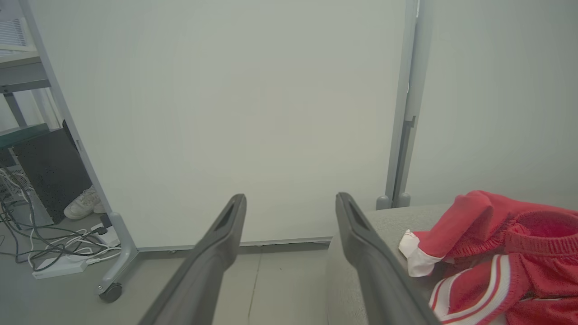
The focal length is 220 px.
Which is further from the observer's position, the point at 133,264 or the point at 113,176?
the point at 133,264

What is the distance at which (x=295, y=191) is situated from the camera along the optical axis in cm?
75.1

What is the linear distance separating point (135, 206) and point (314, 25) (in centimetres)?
79.9

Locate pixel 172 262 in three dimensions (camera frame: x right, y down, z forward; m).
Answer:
(-0.465, 0.326, 0.874)

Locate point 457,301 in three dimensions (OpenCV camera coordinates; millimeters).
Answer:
(182, 130, 233)

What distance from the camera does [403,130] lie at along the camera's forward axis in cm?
67.5

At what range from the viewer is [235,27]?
1.810 feet

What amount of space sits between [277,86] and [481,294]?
594 mm

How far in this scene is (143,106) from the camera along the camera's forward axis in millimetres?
625

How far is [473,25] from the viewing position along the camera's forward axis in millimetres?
547

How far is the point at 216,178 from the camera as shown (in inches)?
28.55

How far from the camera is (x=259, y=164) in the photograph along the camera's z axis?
708 mm

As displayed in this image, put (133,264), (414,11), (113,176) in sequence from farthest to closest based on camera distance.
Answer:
(133,264)
(113,176)
(414,11)

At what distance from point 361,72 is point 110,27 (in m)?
0.662

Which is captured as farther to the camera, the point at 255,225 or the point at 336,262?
the point at 255,225

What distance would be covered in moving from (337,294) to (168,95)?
0.654 m

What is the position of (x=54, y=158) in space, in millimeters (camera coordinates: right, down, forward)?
(-1404, -136, 1271)

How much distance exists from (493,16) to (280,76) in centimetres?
57.2

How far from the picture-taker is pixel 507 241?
0.697 feet

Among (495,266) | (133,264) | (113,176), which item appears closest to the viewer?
(495,266)

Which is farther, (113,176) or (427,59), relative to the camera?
(113,176)

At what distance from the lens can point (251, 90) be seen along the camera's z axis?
614 millimetres

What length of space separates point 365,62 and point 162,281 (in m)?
0.972
